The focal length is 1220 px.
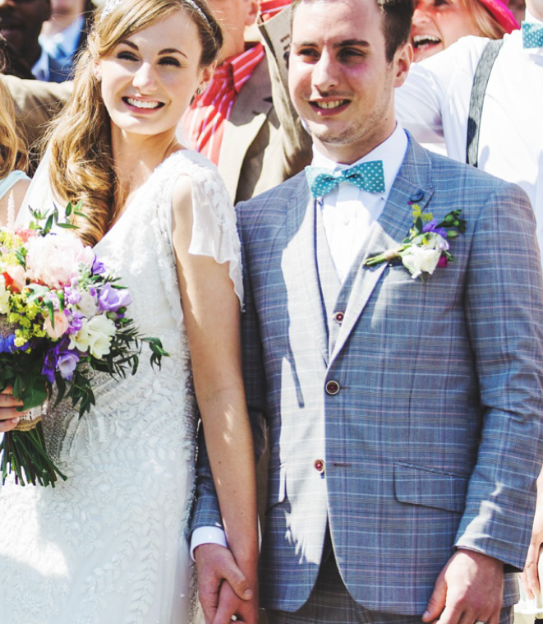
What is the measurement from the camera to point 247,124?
4.81 m

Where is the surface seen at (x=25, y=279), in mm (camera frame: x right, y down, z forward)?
(-617, -82, 3034)

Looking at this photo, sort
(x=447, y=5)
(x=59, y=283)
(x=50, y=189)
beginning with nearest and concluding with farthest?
(x=59, y=283) < (x=50, y=189) < (x=447, y=5)

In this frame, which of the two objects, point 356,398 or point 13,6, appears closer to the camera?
point 356,398

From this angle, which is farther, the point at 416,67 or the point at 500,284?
the point at 416,67

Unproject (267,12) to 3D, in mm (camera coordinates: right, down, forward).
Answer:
(-15, -1121, 4514)

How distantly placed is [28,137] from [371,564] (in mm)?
2641

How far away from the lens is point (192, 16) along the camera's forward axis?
3484 mm

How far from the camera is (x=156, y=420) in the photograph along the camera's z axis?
3.28 metres

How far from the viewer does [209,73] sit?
366 cm

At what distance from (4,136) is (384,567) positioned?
203cm

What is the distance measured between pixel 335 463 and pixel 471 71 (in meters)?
1.88

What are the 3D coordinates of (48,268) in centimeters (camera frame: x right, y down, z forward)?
(-56, -11, 303)

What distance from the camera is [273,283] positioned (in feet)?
10.7

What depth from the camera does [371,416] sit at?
10.1 ft

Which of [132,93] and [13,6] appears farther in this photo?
[13,6]

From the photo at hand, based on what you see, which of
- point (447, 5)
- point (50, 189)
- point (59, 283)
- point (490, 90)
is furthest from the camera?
point (447, 5)

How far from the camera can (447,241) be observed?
3.08 metres

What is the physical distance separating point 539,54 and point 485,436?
1754 millimetres

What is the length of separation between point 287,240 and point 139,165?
54 cm

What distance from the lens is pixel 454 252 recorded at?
10.2ft

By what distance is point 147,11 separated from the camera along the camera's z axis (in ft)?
11.1

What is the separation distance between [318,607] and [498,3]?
301 cm
